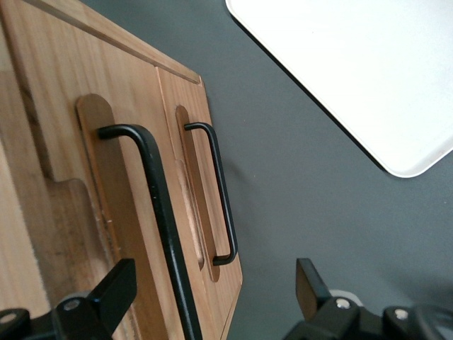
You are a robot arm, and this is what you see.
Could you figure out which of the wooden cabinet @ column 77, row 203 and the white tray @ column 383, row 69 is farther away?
white tray
